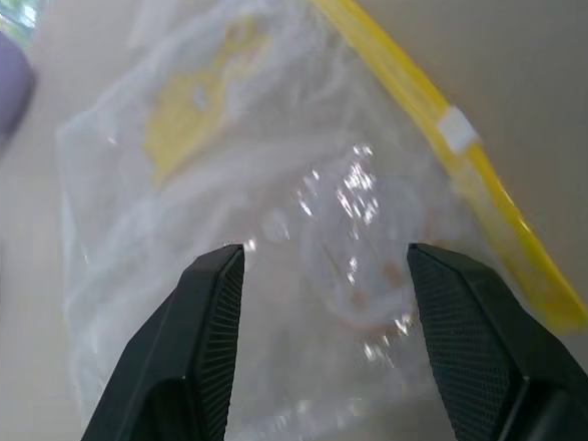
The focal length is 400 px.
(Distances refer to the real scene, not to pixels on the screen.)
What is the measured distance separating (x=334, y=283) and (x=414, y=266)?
0.96 inches

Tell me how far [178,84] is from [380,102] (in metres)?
0.106

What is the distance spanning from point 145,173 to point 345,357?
12.4cm

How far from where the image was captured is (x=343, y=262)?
11.3 cm

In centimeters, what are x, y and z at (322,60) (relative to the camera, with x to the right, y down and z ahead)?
(0.9, -5.3, 13.3)

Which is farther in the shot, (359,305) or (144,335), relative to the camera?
(359,305)

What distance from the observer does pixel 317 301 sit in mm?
115

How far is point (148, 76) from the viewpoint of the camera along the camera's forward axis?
19.7 centimetres

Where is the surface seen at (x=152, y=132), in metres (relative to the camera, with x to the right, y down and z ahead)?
(-0.066, -0.041, 0.185)

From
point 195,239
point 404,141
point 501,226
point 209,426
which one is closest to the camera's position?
point 209,426

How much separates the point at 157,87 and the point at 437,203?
150mm

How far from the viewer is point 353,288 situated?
0.359 ft

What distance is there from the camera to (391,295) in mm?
102

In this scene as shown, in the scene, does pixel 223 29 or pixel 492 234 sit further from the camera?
pixel 223 29

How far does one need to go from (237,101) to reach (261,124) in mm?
16

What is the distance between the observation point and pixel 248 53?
15.9 centimetres

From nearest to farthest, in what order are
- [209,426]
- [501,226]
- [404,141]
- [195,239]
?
[209,426] → [501,226] → [404,141] → [195,239]

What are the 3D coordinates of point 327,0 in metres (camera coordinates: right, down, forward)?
(0.011, -0.076, 0.137)

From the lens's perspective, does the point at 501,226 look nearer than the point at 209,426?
No

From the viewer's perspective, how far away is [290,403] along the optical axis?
10.9cm

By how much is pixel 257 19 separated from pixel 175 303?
0.434ft

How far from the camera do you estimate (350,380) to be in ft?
0.333

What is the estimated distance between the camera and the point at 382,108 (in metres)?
0.117
